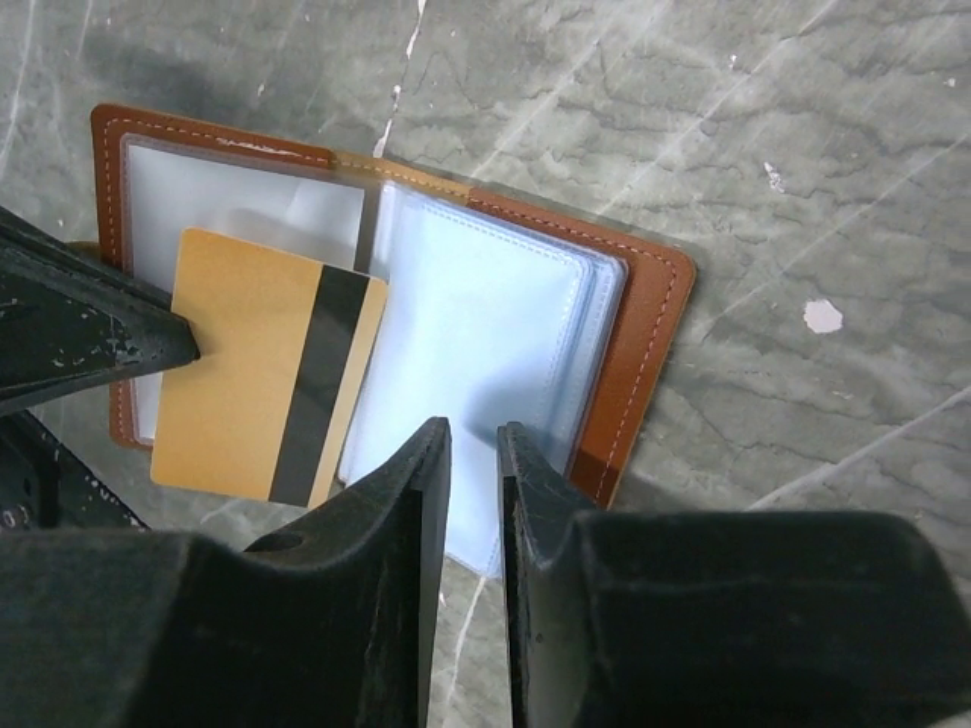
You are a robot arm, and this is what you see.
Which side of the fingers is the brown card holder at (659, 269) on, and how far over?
3.9 cm right to line up with the brown card holder at (659, 269).
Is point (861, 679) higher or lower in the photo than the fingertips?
Point (861, 679) is lower in the photo.
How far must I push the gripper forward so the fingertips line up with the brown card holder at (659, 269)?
That'd be 1.7 cm.
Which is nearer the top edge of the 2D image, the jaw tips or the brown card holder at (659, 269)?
The brown card holder at (659, 269) is closer to the top edge than the jaw tips.
